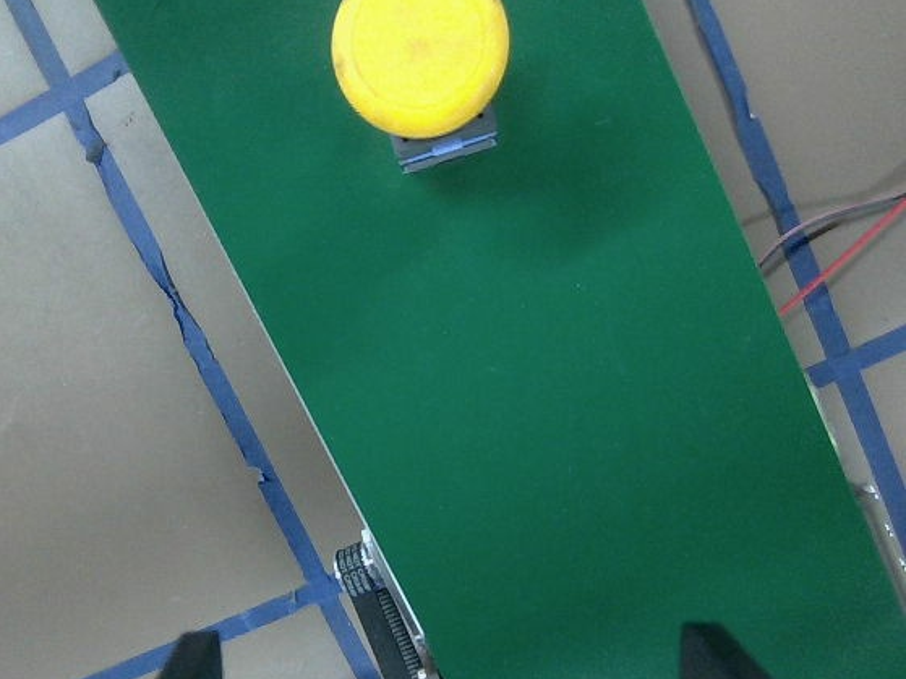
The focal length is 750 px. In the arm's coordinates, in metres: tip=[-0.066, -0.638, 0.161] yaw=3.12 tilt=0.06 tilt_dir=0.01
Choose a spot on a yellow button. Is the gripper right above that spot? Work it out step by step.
Yellow button: pixel (420, 57)
Going straight down, the gripper lands at: (443, 513)
Gap right in the picture ≈ -0.005 m
Gap up in the picture ≈ 0.129 m
Picture right, in the arm's axes = (cos(yaw), sin(yaw)) = (cos(3.12), sin(3.12)) = (-1.000, 0.022)
Picture up, in the arm's axes = (-sin(yaw), cos(yaw)) = (-0.022, -1.000)
Move = gap right * picture right + gap up * picture up = -0.005 * (-1.000, 0.022) + 0.129 * (-0.022, -1.000) = (0.002, -0.129) m
New position = tip + move = (-0.066, -0.638) + (0.002, -0.129) = (-0.064, -0.767) m
Distance to move = sqrt(0.002^2 + (-0.129)^2) = 0.129 m
Lined up (within 0.02 m)? 0.129 >= 0.02, so no
